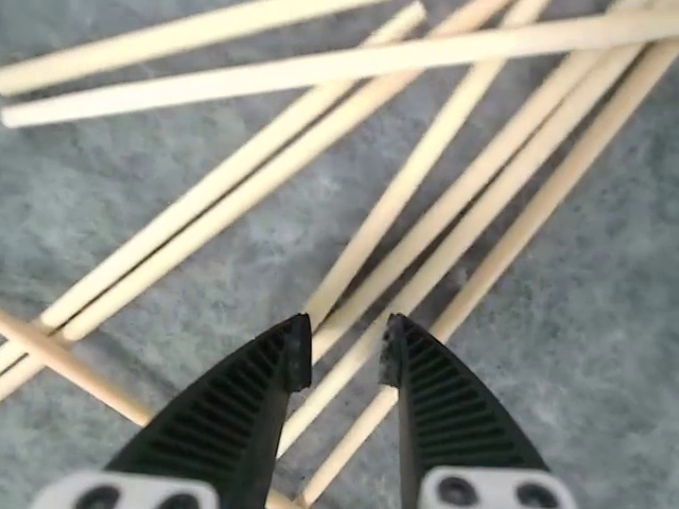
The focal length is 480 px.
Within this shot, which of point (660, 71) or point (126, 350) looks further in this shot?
point (126, 350)

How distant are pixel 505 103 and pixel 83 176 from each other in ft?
0.342

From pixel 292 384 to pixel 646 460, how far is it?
4.95 inches

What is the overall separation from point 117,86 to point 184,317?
0.062 meters

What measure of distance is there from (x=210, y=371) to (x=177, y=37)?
74mm

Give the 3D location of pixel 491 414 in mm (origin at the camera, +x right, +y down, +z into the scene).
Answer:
(27, 31, 93)

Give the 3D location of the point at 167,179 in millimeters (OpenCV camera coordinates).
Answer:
(-46, -19, 120)

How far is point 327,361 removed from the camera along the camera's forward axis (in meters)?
0.142

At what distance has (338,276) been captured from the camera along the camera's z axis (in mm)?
128

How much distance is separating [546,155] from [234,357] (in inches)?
3.50

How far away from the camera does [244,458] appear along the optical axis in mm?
85

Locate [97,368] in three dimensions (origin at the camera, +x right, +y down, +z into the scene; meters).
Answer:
(-0.075, 0.033, 0.142)

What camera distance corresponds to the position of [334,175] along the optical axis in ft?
0.393

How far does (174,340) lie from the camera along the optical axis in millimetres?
138

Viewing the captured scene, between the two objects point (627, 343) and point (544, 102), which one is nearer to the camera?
point (544, 102)

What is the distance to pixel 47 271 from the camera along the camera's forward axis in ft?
0.424

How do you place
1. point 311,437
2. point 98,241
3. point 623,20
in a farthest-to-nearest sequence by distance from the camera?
point 311,437 > point 98,241 > point 623,20

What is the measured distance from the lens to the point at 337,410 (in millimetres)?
149

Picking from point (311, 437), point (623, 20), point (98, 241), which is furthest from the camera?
point (311, 437)

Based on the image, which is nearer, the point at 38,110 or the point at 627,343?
the point at 38,110

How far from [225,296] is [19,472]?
9.9cm

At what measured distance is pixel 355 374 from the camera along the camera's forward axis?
0.471ft

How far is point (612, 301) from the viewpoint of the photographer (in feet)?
0.442
